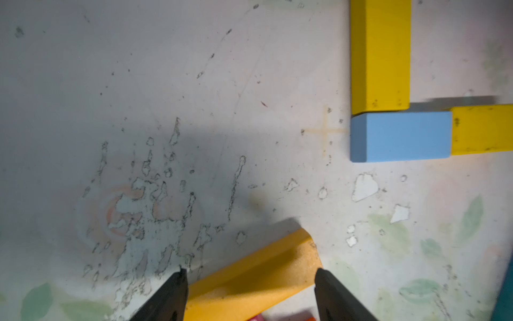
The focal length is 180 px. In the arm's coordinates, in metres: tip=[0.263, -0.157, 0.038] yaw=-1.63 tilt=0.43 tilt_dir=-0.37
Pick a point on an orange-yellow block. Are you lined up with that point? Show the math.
Orange-yellow block: pixel (258, 277)
Going straight down, the gripper lands at: (246, 247)
Gap right in the image ~ 0.006 m
Gap up in the image ~ -0.014 m
Image right, in the arm's axes = (cos(yaw), sin(yaw)) = (cos(-1.63), sin(-1.63)) = (-0.059, -0.998)
Image up, in the arm's axes = (-sin(yaw), cos(yaw)) = (0.998, -0.059)
Move = gap right * image right + gap up * image up = 0.006 * (-0.059, -0.998) + (-0.014) * (0.998, -0.059) = (-0.014, -0.005) m
Target = tip + move = (0.263, -0.157) + (-0.014, -0.005) = (0.249, -0.162) m
Distance to move = sqrt((-0.014)**2 + (-0.005)**2) = 0.015 m
Lined up (within 0.02 m)? 0.015 < 0.02, so yes
